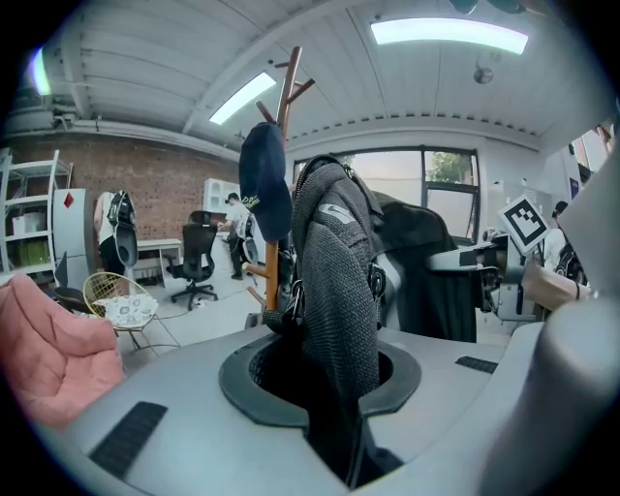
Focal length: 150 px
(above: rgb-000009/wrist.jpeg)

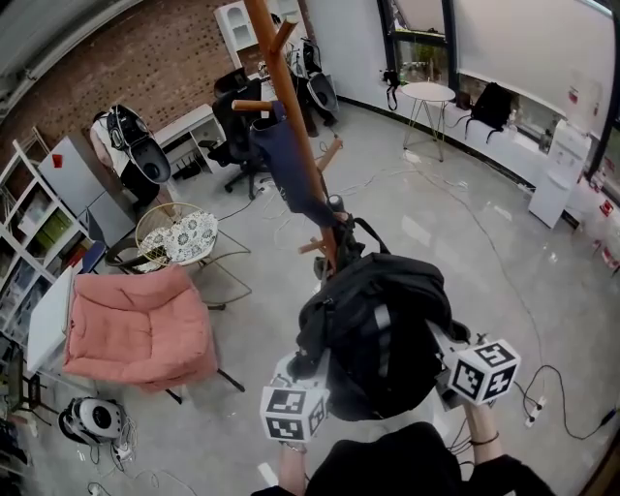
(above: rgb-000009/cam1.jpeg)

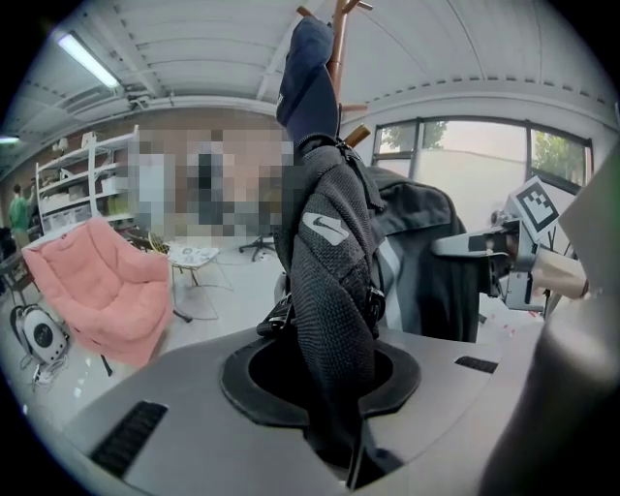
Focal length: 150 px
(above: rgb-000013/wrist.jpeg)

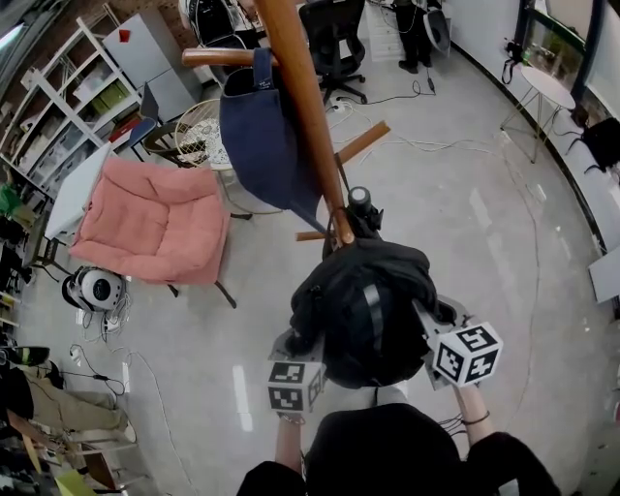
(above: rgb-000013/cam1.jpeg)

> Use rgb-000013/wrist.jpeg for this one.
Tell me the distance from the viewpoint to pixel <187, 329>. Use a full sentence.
Seen from the camera, pixel <187, 329> lies at a depth of 3 feet.
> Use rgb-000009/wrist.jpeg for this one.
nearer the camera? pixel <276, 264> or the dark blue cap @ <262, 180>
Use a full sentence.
Depth-wise, of pixel <276, 264> and the dark blue cap @ <262, 180>, the nearer is the dark blue cap @ <262, 180>.
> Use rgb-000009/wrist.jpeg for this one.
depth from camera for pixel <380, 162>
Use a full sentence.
Seen from the camera, pixel <380, 162> lies at a depth of 7 feet.
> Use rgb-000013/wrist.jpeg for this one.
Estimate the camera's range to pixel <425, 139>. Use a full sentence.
From where the picture was taken, pixel <425, 139> is about 6 feet away.
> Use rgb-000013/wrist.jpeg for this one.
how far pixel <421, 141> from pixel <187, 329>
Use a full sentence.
The straight-line distance between pixel <421, 141> and pixel <187, 329> is 12 feet.
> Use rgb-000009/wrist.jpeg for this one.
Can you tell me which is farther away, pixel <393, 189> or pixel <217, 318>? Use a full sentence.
For pixel <393, 189> versus pixel <217, 318>, the deeper object is pixel <393, 189>.
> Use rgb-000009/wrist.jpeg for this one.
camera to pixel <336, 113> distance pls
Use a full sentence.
Pixel <336, 113> lies at roughly 6 feet from the camera.
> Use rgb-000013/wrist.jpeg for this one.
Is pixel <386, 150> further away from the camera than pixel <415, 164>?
Yes
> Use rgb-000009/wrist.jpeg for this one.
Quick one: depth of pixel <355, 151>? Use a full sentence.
Pixel <355, 151> lies at roughly 8 feet from the camera.
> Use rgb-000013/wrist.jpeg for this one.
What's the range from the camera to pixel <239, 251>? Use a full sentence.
Pixel <239, 251> lies at roughly 7 feet from the camera.
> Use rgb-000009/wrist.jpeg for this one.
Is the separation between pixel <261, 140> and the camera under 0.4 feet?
No
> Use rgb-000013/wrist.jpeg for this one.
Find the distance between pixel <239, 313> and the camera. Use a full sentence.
Seen from the camera, pixel <239, 313> lies at a depth of 4 feet.
